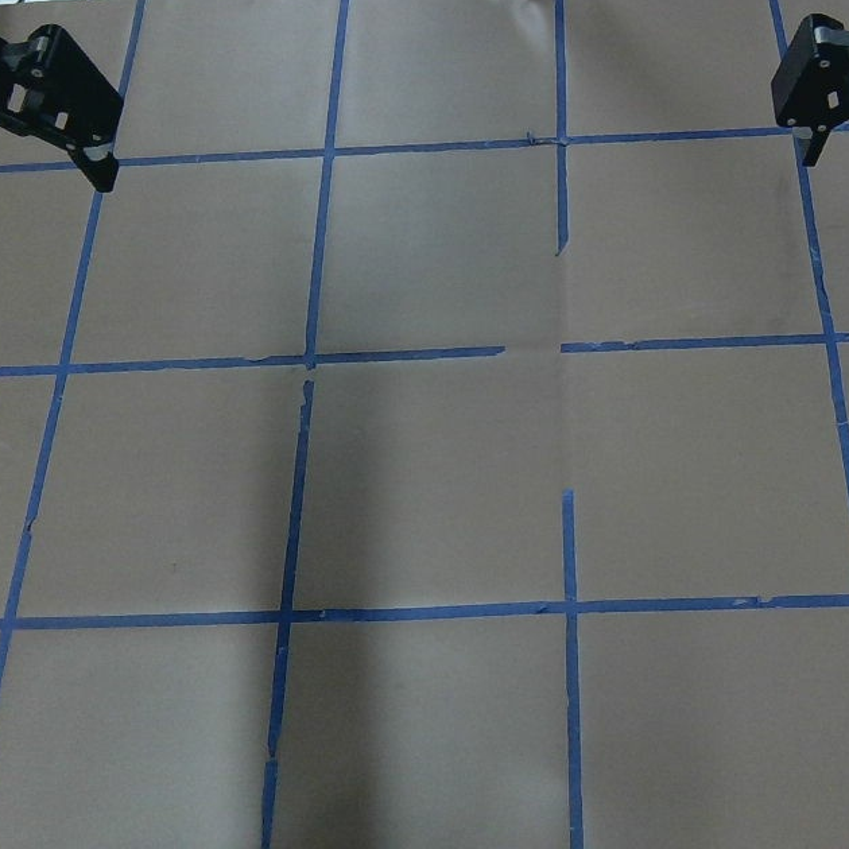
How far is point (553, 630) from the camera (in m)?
0.775
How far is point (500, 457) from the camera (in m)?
0.840
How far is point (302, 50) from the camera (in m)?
1.049
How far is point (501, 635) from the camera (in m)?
0.776
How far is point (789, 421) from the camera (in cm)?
84.1
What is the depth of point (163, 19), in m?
1.085
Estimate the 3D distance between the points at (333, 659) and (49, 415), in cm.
36.6
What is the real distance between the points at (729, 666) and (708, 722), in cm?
4.8
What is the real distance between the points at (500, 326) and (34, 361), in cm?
45.2
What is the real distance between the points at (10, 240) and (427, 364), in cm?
46.7
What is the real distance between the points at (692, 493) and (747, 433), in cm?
7.4
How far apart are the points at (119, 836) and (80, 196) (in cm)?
62.2
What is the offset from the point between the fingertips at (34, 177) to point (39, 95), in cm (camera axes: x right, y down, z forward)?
3.5, -3.0, -6.0
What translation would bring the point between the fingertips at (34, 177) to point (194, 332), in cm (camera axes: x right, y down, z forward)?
-4.4, 7.8, 36.7
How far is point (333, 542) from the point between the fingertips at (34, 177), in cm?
39.5
